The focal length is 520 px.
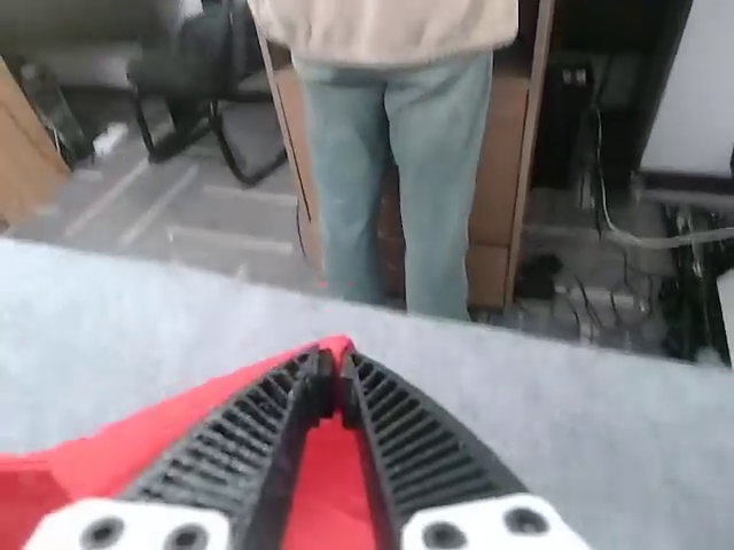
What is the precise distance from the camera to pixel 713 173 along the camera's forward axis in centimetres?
135.1

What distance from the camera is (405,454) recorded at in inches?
3.59

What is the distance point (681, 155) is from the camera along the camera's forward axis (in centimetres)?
134.7

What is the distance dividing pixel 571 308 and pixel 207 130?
1.440 meters

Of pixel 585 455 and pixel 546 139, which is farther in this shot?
pixel 546 139

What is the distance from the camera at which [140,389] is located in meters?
0.399

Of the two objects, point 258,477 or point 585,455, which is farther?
point 585,455

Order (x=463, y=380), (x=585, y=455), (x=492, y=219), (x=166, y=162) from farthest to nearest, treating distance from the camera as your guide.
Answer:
(x=166, y=162) > (x=492, y=219) > (x=463, y=380) > (x=585, y=455)

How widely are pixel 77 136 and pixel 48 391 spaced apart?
1.880 metres

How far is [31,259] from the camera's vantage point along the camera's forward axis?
1.717 feet

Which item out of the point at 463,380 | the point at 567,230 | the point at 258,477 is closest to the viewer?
the point at 258,477

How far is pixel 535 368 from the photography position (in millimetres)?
363

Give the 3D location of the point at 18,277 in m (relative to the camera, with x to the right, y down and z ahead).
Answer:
(-0.331, 0.008, 0.508)

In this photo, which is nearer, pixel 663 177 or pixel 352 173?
pixel 352 173

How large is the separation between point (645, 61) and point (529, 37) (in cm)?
56.3

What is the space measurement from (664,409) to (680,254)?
101.5 centimetres

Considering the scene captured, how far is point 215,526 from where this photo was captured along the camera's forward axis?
7.3 cm

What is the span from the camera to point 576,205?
1.414 meters

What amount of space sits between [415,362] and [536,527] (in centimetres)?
30.6

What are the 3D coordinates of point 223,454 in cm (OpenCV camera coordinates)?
(-2.4, 3.2, 9.1)

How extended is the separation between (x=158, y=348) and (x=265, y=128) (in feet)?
5.280

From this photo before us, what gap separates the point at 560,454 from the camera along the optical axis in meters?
0.321

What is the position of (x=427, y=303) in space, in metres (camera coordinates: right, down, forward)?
(0.134, 0.066, 1.046)
